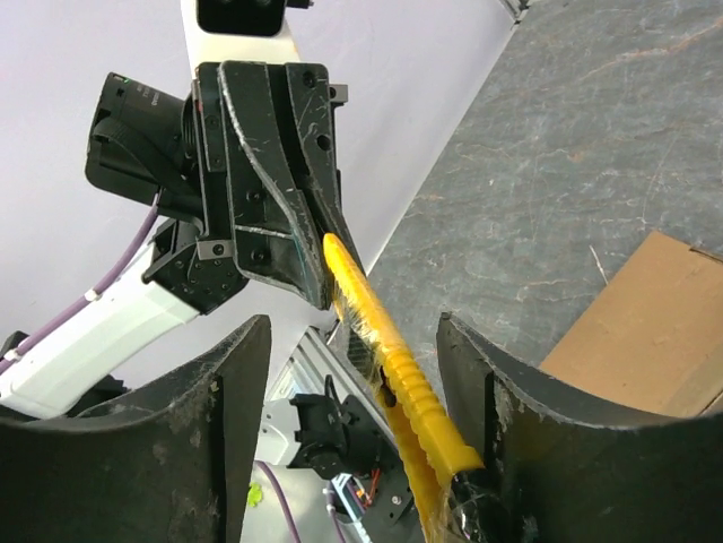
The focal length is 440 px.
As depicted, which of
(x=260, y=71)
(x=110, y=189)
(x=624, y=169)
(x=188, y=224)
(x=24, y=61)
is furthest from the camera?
(x=24, y=61)

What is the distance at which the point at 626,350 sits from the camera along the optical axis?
39.8 cm

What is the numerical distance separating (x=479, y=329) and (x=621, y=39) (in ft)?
1.406

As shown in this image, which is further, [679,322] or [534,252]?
[534,252]

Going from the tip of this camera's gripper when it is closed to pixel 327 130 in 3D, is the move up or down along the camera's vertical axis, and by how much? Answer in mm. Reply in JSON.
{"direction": "up", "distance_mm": 85}

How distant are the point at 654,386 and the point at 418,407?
1.179 ft

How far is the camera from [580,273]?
0.495 m

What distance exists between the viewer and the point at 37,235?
2.027ft

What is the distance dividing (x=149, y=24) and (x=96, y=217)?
10.99 inches

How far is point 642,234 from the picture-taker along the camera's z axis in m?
0.460

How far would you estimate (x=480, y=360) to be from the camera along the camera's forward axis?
0.102 m

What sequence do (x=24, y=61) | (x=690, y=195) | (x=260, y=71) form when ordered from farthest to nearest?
(x=24, y=61) → (x=690, y=195) → (x=260, y=71)

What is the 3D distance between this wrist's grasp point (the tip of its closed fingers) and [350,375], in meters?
0.592

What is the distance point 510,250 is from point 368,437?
0.312m

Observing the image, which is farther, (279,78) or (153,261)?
(153,261)

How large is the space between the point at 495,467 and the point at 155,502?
0.204 feet

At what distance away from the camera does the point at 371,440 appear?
59.0 cm

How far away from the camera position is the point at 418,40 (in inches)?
30.03

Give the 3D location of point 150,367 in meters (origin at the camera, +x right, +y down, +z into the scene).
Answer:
(-0.365, 0.166, 0.768)

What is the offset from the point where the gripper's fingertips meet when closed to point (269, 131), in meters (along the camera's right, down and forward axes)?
(-0.038, -0.081, 0.047)

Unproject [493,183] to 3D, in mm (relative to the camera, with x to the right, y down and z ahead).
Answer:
(197, -130, 652)

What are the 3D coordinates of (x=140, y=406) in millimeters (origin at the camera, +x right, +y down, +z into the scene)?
(-38, 23, 77)

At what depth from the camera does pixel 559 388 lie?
0.281 feet

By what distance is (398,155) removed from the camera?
827 mm

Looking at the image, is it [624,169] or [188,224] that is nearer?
[188,224]

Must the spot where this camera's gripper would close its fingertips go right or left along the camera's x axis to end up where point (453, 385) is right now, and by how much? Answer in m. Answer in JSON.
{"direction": "right", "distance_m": 0.029}

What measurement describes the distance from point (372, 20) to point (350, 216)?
1.076 feet
